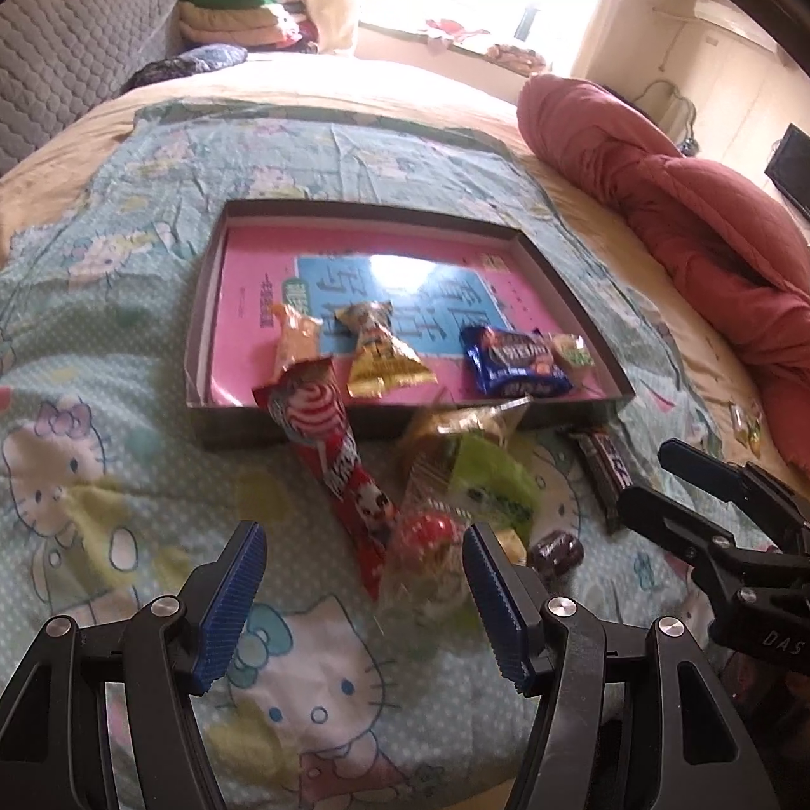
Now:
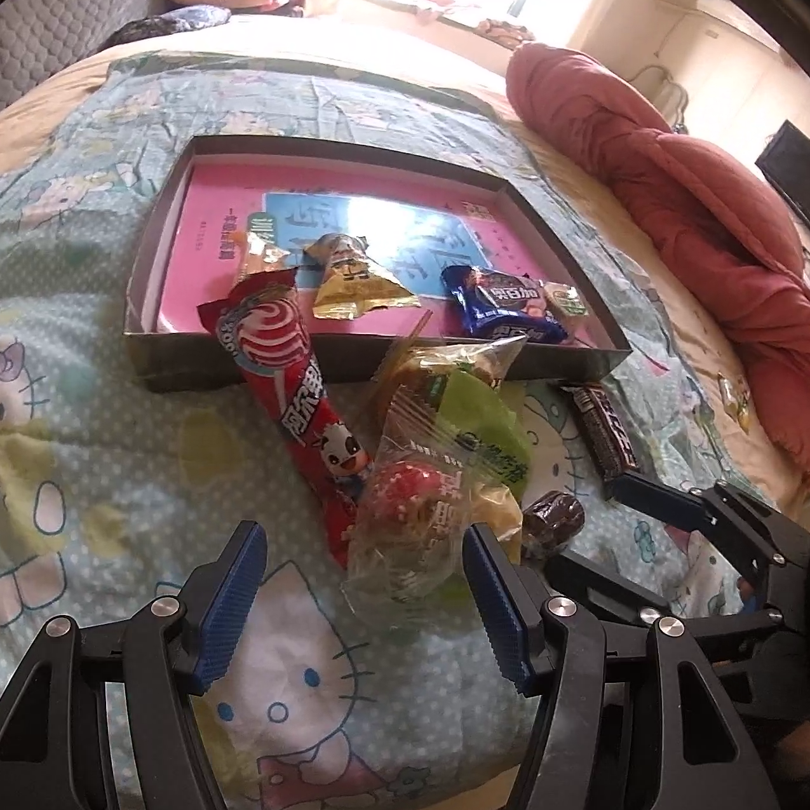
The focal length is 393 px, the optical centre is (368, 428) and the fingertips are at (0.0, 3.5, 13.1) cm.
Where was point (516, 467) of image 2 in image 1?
[522, 511]
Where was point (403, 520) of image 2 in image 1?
[423, 560]
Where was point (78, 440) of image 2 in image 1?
[148, 493]
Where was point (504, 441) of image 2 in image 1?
[511, 491]
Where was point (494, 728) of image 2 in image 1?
[500, 734]
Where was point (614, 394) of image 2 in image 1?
[619, 436]
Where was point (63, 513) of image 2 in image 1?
[136, 553]
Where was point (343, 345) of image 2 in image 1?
[373, 413]
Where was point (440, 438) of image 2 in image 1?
[454, 493]
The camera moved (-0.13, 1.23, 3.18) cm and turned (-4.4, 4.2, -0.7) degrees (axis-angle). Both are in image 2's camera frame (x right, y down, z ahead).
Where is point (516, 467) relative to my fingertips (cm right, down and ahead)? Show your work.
Match in image 1: (522, 511)
Lens distortion: too large to triangulate
Estimated depth ≈ 17.3 cm
Right of the camera ≈ 6.9 cm
Down from the camera ≈ 1.8 cm
Offset = (right, down, depth) - fingertips = (6.9, 1.8, 17.3) - (0.0, 3.5, 13.1) = (6.9, -1.7, 4.2) cm
Between the fingers? no
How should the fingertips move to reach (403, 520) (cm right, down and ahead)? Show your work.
Match in image 1: (423, 560)
Lens distortion: too large to triangulate
Estimated depth ≈ 12.0 cm
Right of the camera = (x - centre x) * depth / focal length = (403 - 368) * 12.0 / 393 = 1.1 cm
Down from the camera = (y - centre y) * depth / focal length = (520 - 428) * 12.0 / 393 = 2.8 cm
Offset = (right, down, depth) - fingertips = (1.1, 2.8, 12.0) - (0.0, 3.5, 13.1) = (1.1, -0.7, -1.1) cm
Between the fingers? yes
